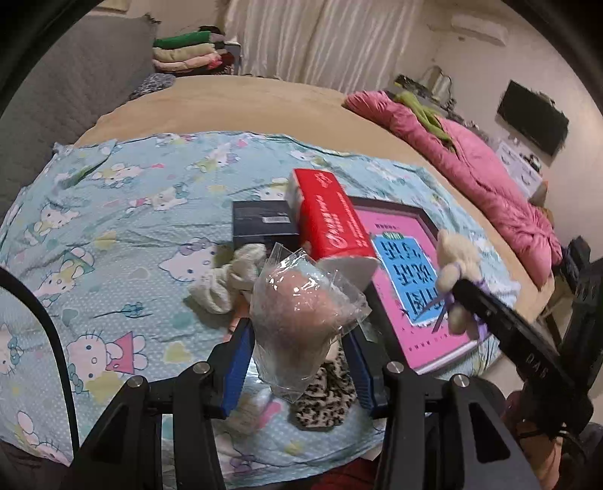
Question: I'd like the distance from the camera to the cartoon-print sheet at (113, 210). I need it in m. Number only.
Answer: 0.281

Question: which is nearer, the spot at pixel (319, 187) or the red box at (332, 218)
Answer: red box at (332, 218)

Question: Identify the one closer to the camera: the spot at pixel (152, 210) or the spot at pixel (170, 311).
Answer: spot at pixel (170, 311)

Question: depth of the spot at pixel (257, 157)
I need it in m. Number only.
Answer: 0.469

Question: How far away does the spot at pixel (120, 259) sit from the point where this was shot? I need it in m. Number only.
Answer: 0.242

Question: Kindly provide the distance between the spot at pixel (228, 274) and the cartoon-print sheet at (113, 210). I need it in m. Number only.
Answer: 0.263

Question: 0.62 meters — is the spot at pixel (400, 322) closer than that to the camera? Reply YES or NO.
Answer: YES.

Question: Need depth of the spot at pixel (228, 274) from the camera. I need it in m. Number only.
Answer: 0.216

